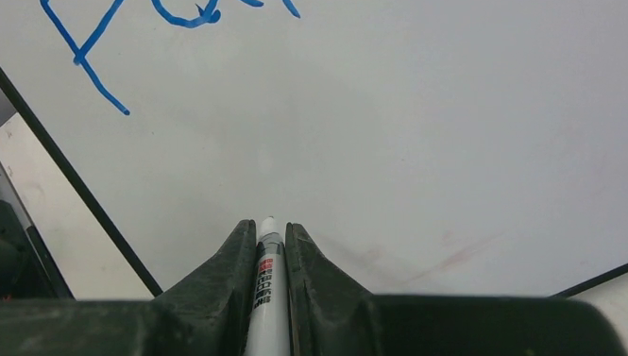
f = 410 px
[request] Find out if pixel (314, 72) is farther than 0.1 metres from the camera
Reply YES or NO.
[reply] YES
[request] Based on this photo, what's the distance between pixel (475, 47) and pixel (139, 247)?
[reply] about 0.203 metres
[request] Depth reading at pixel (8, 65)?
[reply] about 0.178 metres
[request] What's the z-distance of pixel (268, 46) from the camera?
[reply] about 0.193 metres
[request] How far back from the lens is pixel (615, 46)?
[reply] about 0.218 metres
